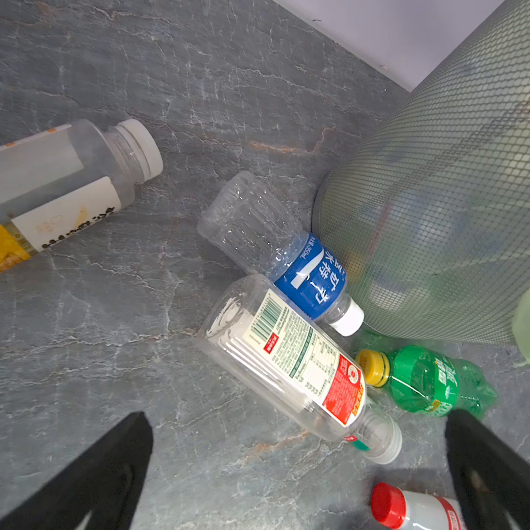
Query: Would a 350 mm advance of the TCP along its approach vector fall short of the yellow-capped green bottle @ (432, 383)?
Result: no
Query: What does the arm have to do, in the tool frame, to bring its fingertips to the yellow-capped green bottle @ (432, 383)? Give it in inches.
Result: 5.3 in right, 5.4 in down and 5.6 in forward
